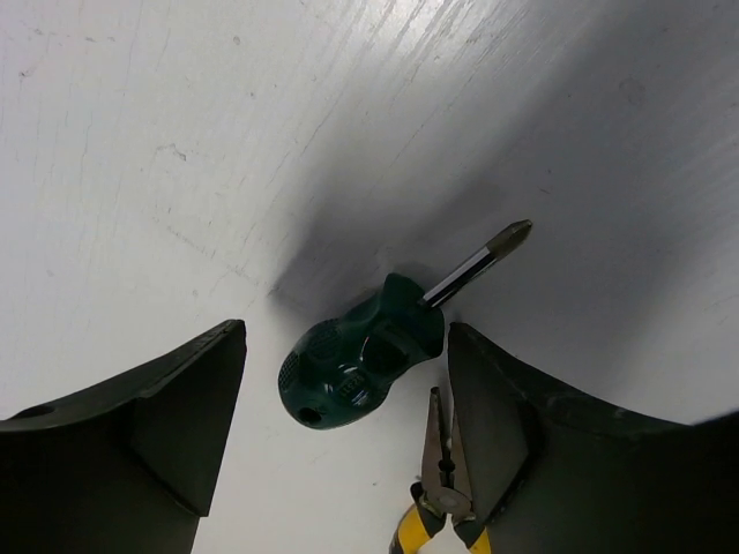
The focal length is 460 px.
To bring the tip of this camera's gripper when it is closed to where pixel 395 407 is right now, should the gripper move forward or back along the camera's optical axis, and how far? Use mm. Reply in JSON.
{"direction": "forward", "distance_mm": 32}

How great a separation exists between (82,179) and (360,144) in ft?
0.36

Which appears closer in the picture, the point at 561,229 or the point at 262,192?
the point at 561,229

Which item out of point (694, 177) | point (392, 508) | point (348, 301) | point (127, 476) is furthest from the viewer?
point (392, 508)

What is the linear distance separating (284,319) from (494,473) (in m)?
0.10

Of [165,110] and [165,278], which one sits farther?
[165,278]

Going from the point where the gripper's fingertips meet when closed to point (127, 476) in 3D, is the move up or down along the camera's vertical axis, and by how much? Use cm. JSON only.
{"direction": "down", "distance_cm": 1.7}

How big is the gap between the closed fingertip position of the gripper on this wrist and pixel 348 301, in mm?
13

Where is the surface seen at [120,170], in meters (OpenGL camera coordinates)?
(-0.084, 0.039, -0.156)

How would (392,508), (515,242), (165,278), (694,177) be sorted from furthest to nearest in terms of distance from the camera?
(392,508)
(165,278)
(515,242)
(694,177)

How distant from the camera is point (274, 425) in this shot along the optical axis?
21.6 centimetres

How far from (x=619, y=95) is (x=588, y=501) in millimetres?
85

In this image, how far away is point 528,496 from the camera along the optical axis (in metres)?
0.08

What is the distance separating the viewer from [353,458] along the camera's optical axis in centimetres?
21.1

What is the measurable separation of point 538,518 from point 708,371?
91 millimetres

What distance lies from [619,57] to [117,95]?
5.45 inches

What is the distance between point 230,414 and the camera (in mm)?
136

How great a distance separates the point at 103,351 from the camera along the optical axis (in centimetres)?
22.8

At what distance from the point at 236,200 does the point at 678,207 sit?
0.407 ft

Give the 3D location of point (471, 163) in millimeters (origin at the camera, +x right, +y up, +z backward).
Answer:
(29, 31, -117)

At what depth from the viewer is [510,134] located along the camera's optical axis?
0.362ft

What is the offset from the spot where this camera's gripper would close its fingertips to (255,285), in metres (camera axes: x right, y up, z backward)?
(-0.033, 0.015, -0.018)

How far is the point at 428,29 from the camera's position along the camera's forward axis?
0.10 m

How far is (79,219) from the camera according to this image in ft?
0.58

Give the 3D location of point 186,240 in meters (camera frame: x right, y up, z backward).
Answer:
(-0.064, 0.015, -0.166)

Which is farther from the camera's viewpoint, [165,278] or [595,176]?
[165,278]

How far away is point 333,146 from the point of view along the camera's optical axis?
12.7 centimetres
